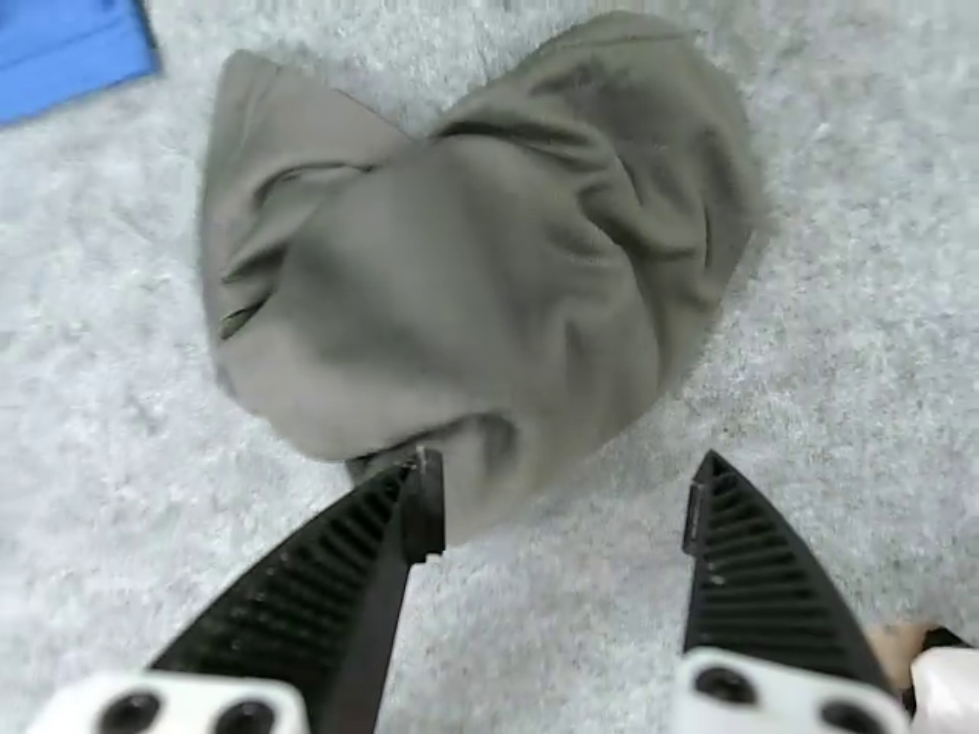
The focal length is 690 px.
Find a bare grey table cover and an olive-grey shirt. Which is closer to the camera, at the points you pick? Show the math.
Bare grey table cover: at (858, 305), depth ≈ 26.3 cm
Olive-grey shirt: at (476, 276), depth ≈ 23.8 cm
Comparison: 23.8 < 26.3
Closer: olive-grey shirt
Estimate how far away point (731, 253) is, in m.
0.258
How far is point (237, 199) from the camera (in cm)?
25.5
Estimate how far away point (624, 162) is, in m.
0.251
